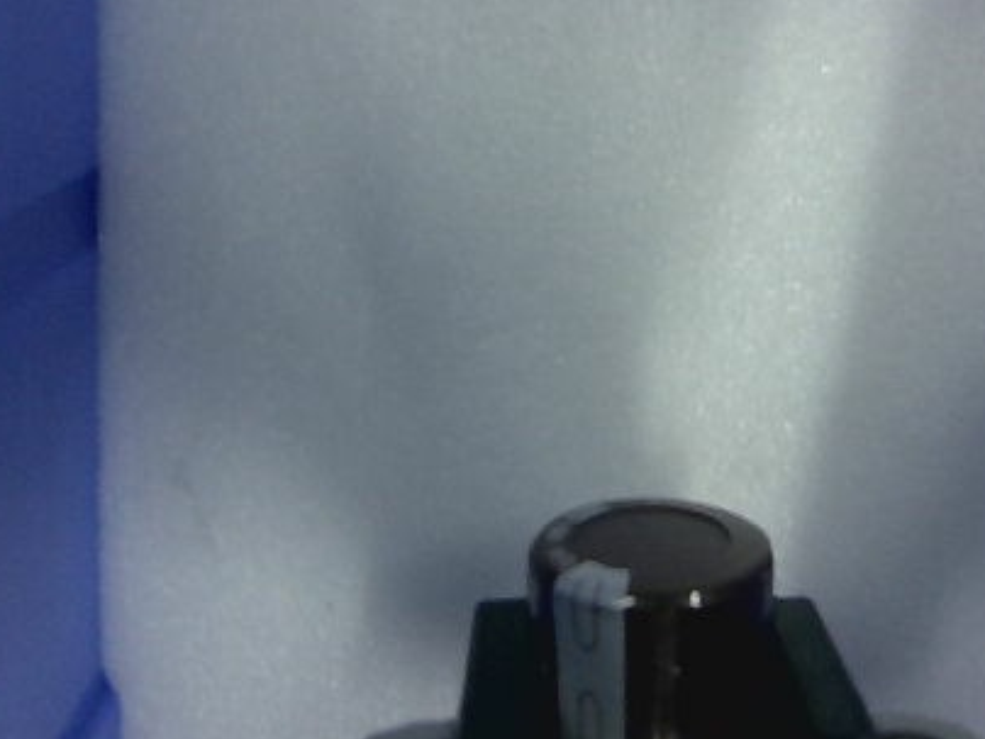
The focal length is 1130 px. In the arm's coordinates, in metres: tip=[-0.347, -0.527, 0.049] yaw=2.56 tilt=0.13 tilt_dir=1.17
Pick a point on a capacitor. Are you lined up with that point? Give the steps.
Capacitor: pixel (652, 562)
Spot straight below the gripper: (625, 549)
Error right in the image ≈ -0.001 m
Error up in the image ≈ 0.027 m
Image right, in the arm's axes = (cos(yaw), sin(yaw)) = (cos(2.56), sin(2.56)) = (-0.836, 0.549)
Image up, in the arm's axes = (-sin(yaw), cos(yaw)) = (-0.549, -0.836)
Move = error right * image right + error up * image up = -0.001 * (-0.836, 0.549) + 0.027 * (-0.549, -0.836) = (-0.014, -0.023) m
Target = tip + move = (-0.347, -0.527) + (-0.014, -0.023) = (-0.361, -0.550) m
Distance to move = sqrt((-0.014)^2 + (-0.023)^2) = 0.027 m
Lined up (within 0.02 m)? 0.027 >= 0.02, so no
